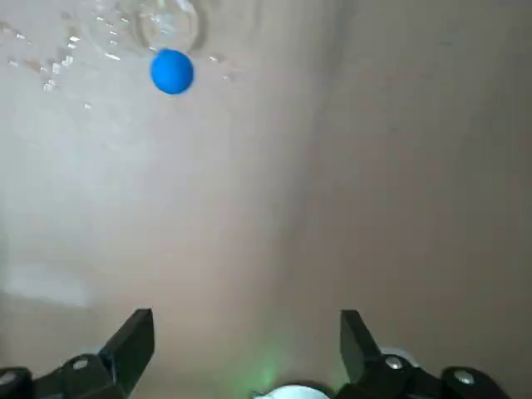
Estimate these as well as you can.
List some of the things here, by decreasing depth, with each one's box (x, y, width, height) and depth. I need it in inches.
- clear glass cup: [77, 0, 123, 60]; 16.8 in
- blue ball: [150, 49, 44, 46]; 9.9 in

